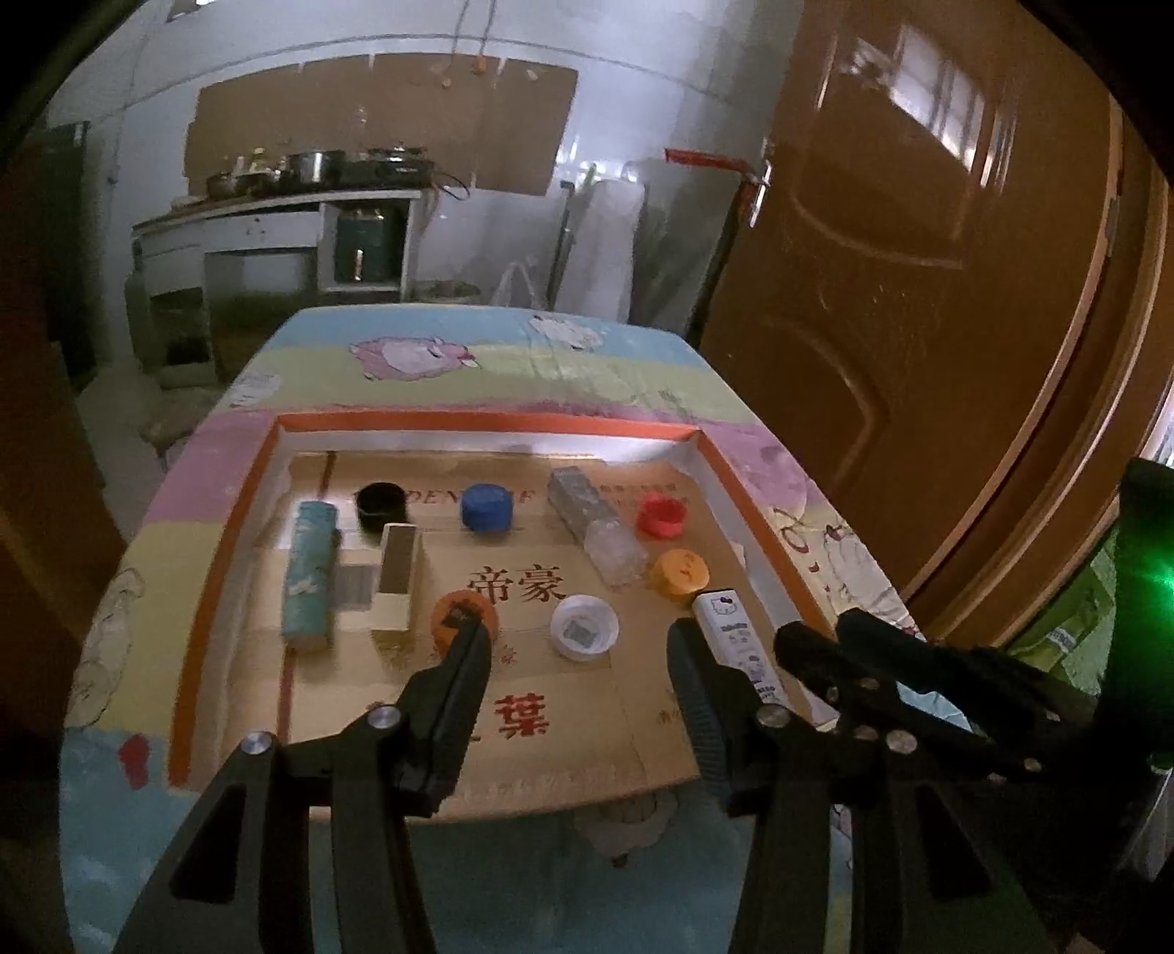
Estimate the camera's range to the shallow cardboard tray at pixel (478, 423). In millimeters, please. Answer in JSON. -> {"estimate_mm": 281}
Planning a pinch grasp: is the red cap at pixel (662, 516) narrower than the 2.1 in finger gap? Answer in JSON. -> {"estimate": true}
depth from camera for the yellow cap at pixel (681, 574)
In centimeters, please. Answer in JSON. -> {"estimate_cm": 23.8}
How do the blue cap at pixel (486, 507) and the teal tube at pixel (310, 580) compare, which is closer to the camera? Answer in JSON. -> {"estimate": "teal tube"}
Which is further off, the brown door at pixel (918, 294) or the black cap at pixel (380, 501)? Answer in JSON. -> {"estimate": "brown door"}
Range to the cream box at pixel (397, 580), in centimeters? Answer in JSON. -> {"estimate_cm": 18.6}
